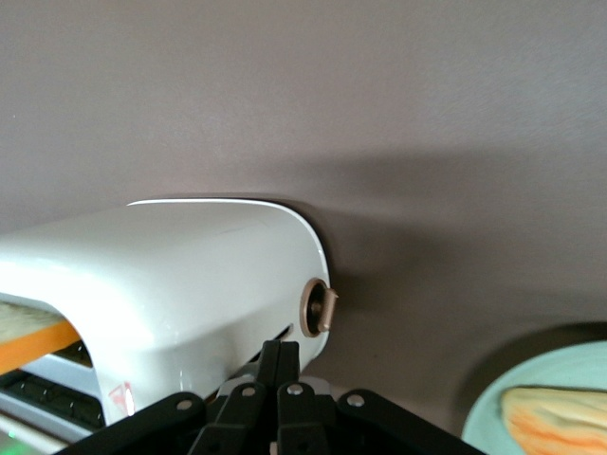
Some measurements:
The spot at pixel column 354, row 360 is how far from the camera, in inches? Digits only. 11.5
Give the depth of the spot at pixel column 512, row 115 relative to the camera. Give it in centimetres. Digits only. 20.7
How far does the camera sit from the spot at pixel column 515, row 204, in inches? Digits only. 8.5
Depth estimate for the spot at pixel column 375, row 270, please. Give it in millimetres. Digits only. 267
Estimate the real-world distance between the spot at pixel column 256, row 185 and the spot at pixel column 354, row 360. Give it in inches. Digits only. 6.3
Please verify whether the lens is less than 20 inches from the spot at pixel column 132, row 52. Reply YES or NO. YES
